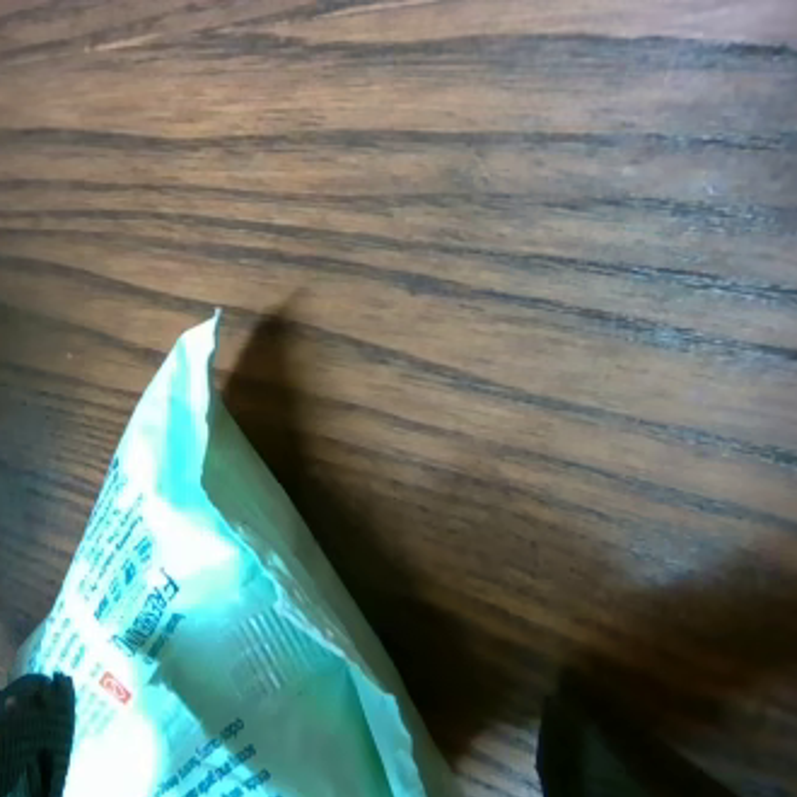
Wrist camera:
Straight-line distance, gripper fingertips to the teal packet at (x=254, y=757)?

0.8 centimetres

